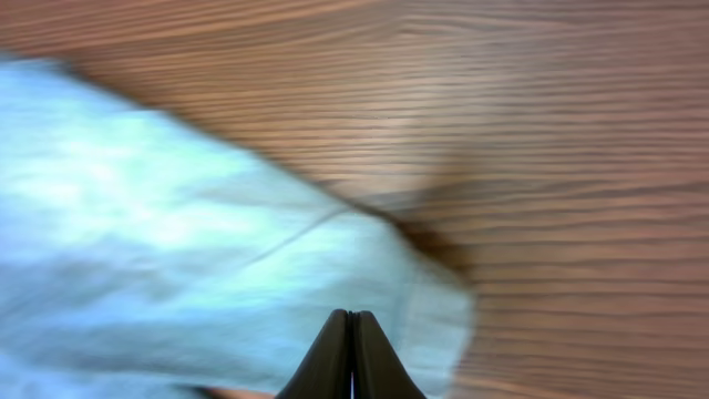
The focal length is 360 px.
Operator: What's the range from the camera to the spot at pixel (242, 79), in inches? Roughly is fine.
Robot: 9 in
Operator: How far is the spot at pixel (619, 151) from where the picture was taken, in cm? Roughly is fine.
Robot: 18 cm
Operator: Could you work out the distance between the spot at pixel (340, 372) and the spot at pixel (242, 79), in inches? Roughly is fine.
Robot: 8 in
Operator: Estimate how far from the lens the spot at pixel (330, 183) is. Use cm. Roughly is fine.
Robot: 22 cm
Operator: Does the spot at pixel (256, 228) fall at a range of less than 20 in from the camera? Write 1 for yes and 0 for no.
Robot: 1
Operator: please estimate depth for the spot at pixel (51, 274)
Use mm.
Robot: 281 mm
